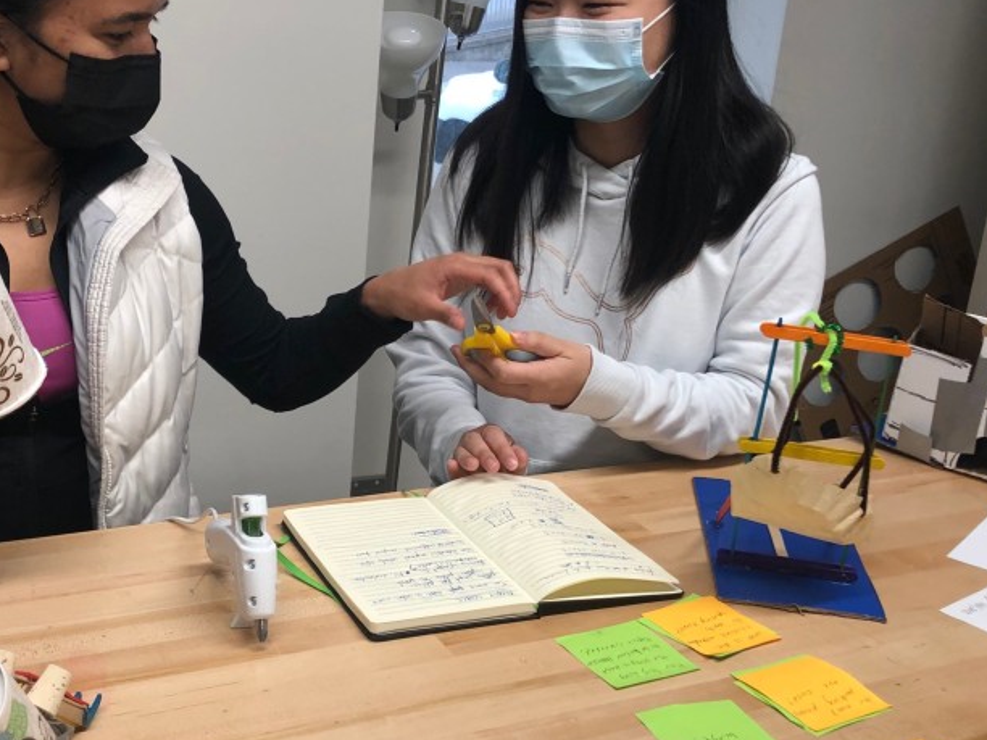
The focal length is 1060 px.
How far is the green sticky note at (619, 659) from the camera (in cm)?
95.9
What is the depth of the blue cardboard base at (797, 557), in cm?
110.4
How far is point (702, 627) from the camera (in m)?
1.016
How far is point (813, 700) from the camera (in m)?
0.923
